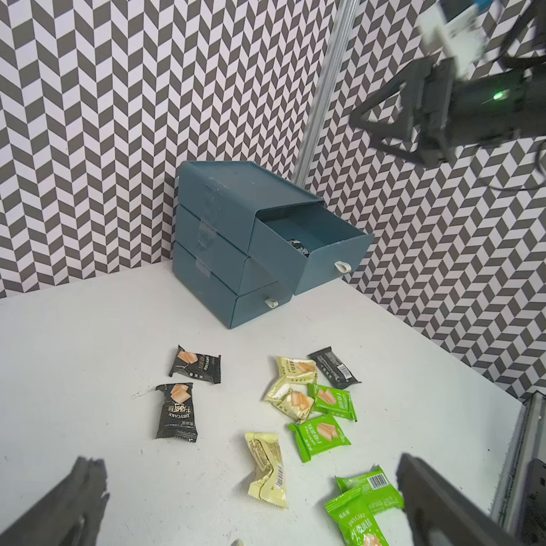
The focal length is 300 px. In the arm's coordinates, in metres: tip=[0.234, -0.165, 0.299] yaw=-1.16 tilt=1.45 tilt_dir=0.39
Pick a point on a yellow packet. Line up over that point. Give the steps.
Yellow packet: at (267, 467)
Going straight down, the gripper lands: below the image
Error right in the image ≈ 0.100 m
Error up in the image ≈ 0.149 m
Image right, in the arm's axes = (cos(yaw), sin(yaw)) = (cos(-1.16), sin(-1.16)) = (0.399, -0.917)
Image up, in the arm's axes = (-sin(yaw), cos(yaw)) = (0.917, 0.399)
Move = error right * image right + error up * image up = 0.100 * (0.399, -0.917) + 0.149 * (0.917, 0.399) = (0.177, -0.032) m
Target = tip + move = (0.234, -0.165) + (0.177, -0.032) = (0.411, -0.197) m
Distance to move = sqrt(0.177^2 + (-0.032)^2) = 0.180 m
Already lined up (within 0.02 m)? 0.180 >= 0.02, so no
